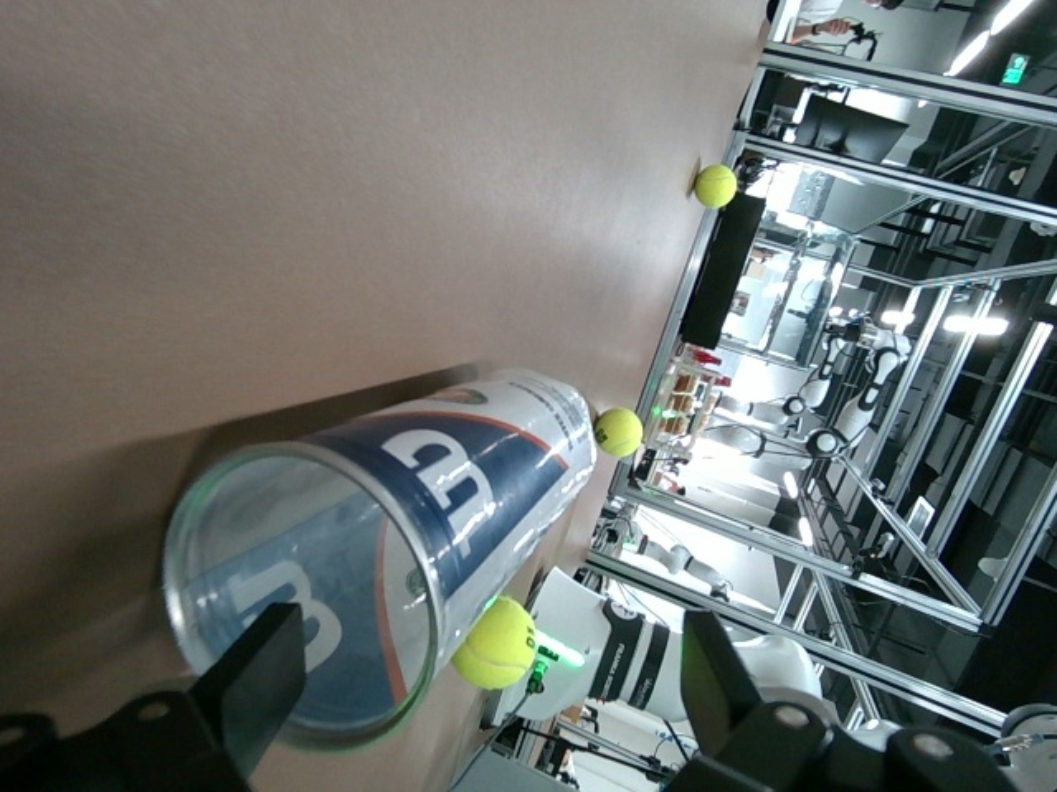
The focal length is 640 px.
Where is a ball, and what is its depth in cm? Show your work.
Pixel: (492, 659)
Edge pixels: (472, 684), (528, 614)
Apparent size = sqrt((528 - 472)^2 + (684 - 614)^2) = 90 px
True size: about 6.5 cm
Depth = focal length * true size / apparent size = 640 * 6.5 / 90 = 46.2 cm
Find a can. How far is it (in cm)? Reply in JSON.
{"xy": [405, 490], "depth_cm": 16.1}
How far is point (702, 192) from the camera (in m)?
1.044
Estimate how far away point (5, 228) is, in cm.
9.8
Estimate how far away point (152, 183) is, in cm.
11.9
